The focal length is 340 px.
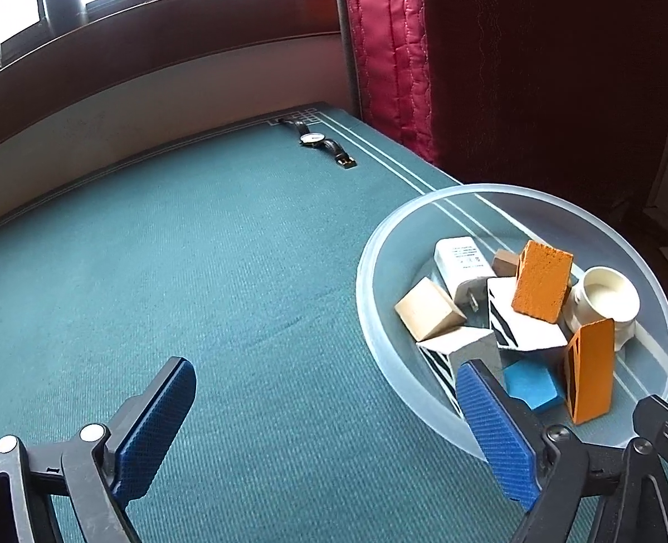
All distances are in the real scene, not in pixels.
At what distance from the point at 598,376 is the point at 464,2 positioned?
1.193ft

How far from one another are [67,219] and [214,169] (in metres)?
0.20

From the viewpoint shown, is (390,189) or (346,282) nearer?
(346,282)

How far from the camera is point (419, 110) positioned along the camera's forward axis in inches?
14.08

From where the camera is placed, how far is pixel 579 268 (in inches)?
8.98

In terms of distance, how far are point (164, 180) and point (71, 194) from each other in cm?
17.3

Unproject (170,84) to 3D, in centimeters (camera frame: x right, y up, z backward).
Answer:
(-24.2, 27.7, -41.3)

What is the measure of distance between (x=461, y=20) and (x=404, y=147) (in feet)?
0.60

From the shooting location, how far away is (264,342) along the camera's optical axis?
20.0cm

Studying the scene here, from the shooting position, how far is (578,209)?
22.8 cm

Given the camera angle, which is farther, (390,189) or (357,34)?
(357,34)

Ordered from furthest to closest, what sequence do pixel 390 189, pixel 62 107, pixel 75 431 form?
pixel 62 107
pixel 390 189
pixel 75 431

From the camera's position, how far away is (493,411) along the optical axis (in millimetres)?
83

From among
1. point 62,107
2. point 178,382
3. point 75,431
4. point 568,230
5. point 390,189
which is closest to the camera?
point 178,382

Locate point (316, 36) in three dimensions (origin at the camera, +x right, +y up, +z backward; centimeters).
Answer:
(-2.5, 38.1, -46.4)

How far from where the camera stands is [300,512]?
0.13 m

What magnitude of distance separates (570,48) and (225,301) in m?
0.55

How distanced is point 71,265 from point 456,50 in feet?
1.49

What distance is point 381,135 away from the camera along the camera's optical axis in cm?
41.2

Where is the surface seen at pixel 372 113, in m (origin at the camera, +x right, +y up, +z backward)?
(0.056, 0.224, -0.452)

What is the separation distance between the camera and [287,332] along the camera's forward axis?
0.674ft

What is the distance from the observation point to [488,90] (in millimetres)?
334
